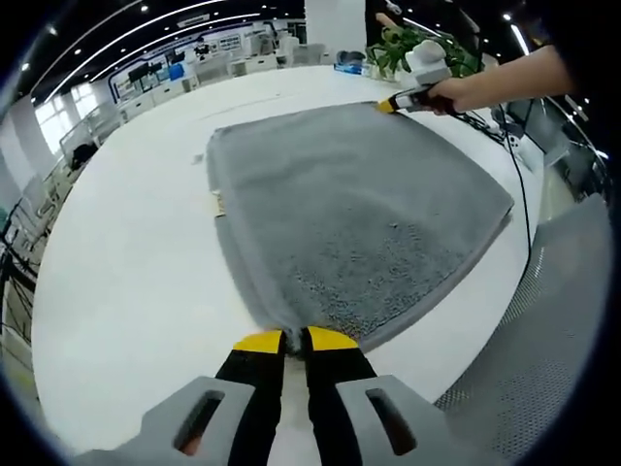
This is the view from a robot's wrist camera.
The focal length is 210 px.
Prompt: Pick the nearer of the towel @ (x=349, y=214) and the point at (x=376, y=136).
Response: The towel @ (x=349, y=214)

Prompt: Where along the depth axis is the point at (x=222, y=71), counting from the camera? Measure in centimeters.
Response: 178.9 centimeters

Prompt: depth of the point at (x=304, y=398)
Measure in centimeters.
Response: 9.7 centimeters

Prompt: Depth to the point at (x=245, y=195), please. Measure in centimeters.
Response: 19.6 centimeters

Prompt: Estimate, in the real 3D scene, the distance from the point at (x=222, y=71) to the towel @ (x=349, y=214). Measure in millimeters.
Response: 2794 millimeters

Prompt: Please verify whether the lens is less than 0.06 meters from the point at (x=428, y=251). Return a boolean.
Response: False

